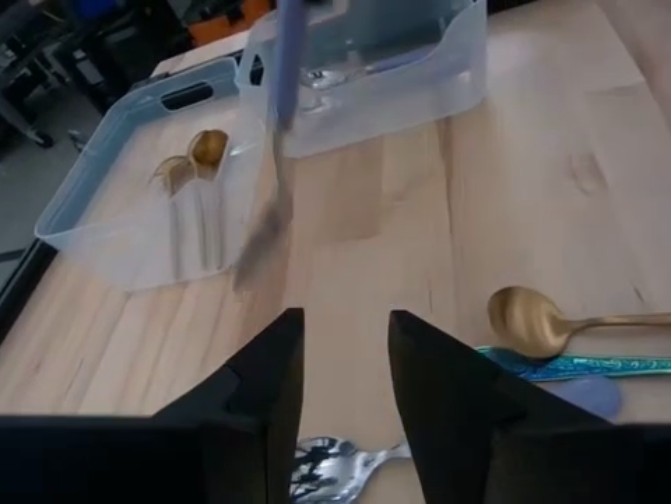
I want to know how far the gold spoon at pixel <534, 321> is from the camera.
[A] 22.1 centimetres
[B] 32.6 centimetres
Answer: [A]
does the camera sit more than 12 centimetres from the teal handle at pixel <590, 367>
[A] Yes
[B] No
Answer: [A]
Where along the depth axis is the spot at pixel <635, 405>, counting from the camera?
[A] 27.9 centimetres
[B] 19.8 centimetres
[C] 14.0 centimetres
Answer: [B]
how about the spot at pixel <165, 283>, is it farther than 10 centimetres from the camera
[A] Yes
[B] No
Answer: [A]
I need to know: is the spot at pixel <32, 167> nearer the camera than the spot at pixel <484, 370> is?
[A] Yes
[B] No
Answer: [B]
